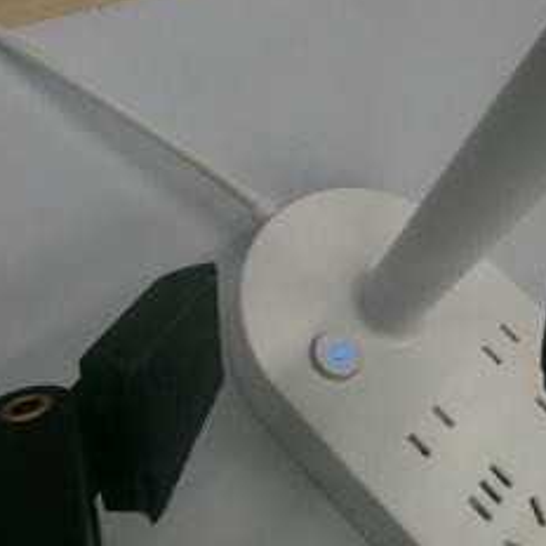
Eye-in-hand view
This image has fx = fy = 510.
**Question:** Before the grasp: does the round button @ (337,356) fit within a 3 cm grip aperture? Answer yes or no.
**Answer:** yes

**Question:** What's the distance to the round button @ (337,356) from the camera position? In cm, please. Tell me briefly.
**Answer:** The camera sees the round button @ (337,356) at a depth of 15.4 cm.

